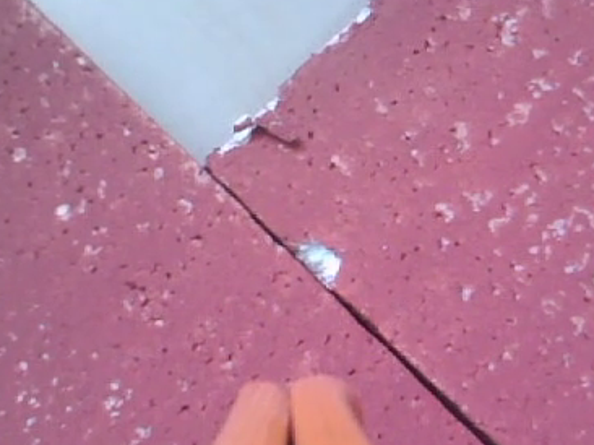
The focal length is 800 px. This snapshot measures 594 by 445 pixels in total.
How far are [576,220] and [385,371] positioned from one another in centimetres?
6.3

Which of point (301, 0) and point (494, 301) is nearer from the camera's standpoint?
point (494, 301)

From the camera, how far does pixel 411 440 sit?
19.4 centimetres

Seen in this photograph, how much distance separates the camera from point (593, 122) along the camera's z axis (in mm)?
211

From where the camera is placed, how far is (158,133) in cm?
20.7

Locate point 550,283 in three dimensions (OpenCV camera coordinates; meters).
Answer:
(0.064, 0.015, 0.203)

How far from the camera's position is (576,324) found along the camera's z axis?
20.1cm

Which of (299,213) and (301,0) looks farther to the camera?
(301,0)

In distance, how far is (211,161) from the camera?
0.21 metres

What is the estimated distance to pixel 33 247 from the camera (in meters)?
0.20

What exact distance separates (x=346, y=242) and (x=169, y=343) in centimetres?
5.1

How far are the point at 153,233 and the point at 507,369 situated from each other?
95 millimetres

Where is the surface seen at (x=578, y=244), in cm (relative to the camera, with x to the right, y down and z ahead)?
(7.2, 0.6, 20.5)

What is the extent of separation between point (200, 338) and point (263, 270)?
2.3 cm

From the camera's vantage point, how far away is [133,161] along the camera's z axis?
205mm

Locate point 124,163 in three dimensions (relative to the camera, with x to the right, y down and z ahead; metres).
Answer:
(-0.044, -0.015, 0.205)

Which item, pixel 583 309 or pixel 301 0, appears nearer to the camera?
pixel 583 309

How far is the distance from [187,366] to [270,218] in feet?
0.14

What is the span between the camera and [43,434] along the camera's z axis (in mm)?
192

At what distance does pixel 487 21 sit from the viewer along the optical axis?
0.707 feet

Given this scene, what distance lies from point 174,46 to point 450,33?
94 millimetres
